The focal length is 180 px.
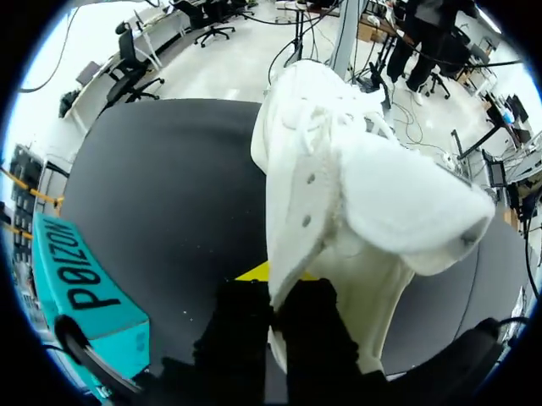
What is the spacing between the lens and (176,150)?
0.871 feet

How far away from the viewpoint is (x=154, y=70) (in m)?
1.689

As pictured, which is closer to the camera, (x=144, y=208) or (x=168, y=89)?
(x=144, y=208)

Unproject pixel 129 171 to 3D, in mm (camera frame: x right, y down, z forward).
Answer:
(-290, -56, 266)

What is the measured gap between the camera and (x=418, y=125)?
1.134 meters

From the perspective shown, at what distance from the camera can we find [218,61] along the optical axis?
1.540 meters

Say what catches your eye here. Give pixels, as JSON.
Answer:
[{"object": "sneaker", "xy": [339, 194]}, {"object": "teal shoebox", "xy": [80, 280]}]

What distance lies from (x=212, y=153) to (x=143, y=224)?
0.540 ft

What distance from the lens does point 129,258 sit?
8.50 inches

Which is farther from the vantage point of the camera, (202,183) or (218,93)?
(218,93)

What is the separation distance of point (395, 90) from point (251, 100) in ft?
4.811

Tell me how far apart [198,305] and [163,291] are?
2.43 inches

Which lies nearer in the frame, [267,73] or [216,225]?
[216,225]

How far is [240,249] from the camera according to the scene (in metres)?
0.213

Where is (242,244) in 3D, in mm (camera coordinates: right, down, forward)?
(-40, 56, 215)

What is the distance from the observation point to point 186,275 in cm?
20.6

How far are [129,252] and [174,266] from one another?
0.342 feet

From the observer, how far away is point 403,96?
4.095 ft
